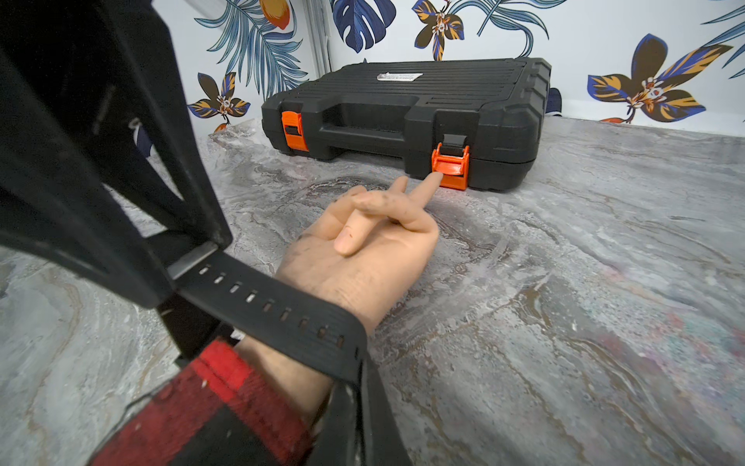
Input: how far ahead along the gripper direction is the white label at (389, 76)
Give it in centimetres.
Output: 38.5
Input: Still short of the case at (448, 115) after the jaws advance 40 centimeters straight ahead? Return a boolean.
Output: false
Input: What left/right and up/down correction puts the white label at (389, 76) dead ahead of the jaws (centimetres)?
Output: 3.9 right, 10.3 up
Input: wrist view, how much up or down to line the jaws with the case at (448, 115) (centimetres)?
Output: 6.5 up
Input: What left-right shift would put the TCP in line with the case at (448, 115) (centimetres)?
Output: 8.7 right
